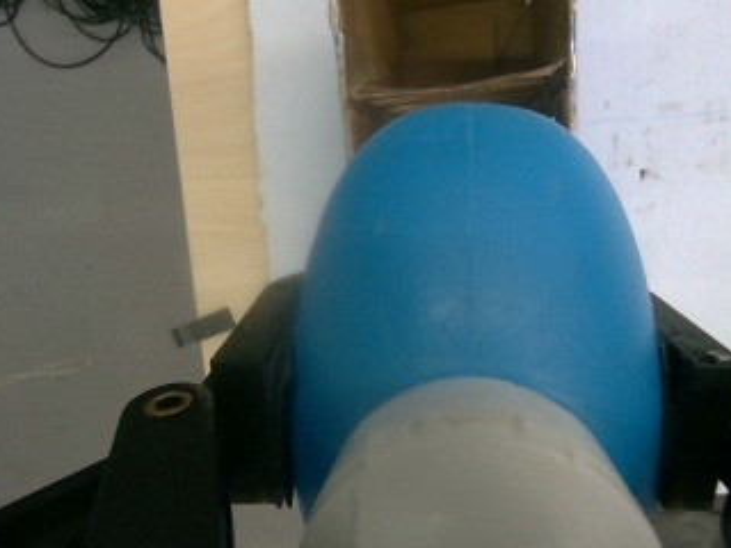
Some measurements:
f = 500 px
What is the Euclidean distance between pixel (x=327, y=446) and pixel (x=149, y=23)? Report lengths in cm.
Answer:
128.1cm
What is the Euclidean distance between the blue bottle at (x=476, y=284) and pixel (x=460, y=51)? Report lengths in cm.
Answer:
34.6cm
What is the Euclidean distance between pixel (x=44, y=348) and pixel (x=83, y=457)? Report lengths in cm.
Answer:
30.2cm
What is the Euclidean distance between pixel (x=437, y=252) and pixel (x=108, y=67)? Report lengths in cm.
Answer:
131.9cm
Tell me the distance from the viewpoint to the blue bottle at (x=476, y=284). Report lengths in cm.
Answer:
7.0cm
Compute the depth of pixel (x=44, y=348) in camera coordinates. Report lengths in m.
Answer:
1.307m
